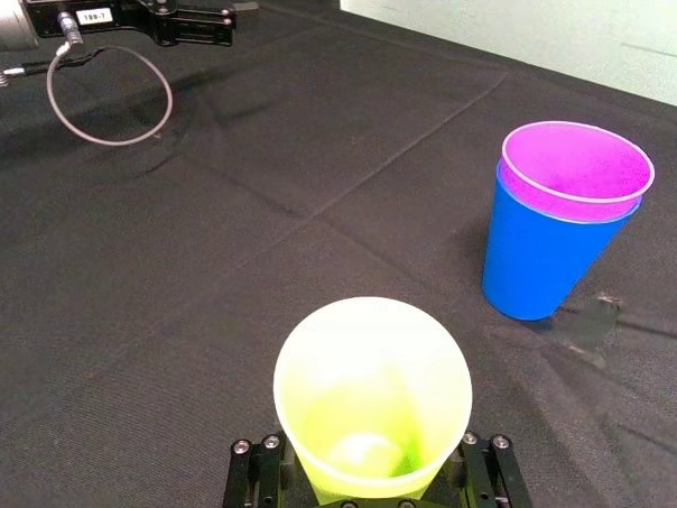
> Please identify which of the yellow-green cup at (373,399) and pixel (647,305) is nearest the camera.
the yellow-green cup at (373,399)
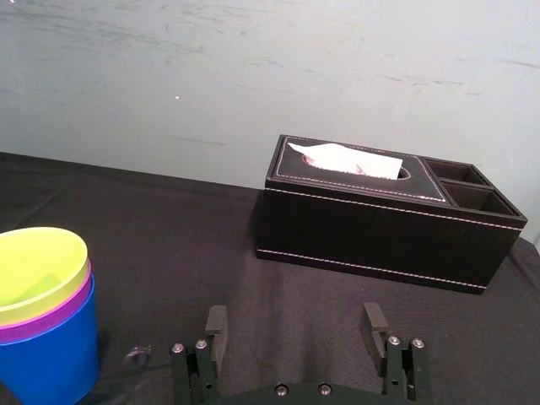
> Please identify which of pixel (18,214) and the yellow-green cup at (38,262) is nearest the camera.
the yellow-green cup at (38,262)
